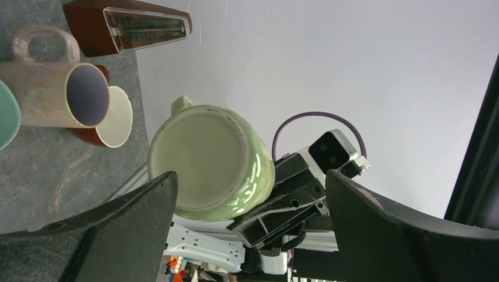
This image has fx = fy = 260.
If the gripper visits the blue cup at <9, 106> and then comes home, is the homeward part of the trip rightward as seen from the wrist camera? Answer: Yes.
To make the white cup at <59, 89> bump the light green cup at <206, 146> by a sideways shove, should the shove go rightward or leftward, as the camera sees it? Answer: Rightward.
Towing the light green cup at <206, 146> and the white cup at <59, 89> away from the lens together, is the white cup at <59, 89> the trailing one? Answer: No.
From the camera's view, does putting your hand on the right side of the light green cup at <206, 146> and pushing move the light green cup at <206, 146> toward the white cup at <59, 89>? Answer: Yes.
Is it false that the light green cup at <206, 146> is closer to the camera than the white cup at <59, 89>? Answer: No.
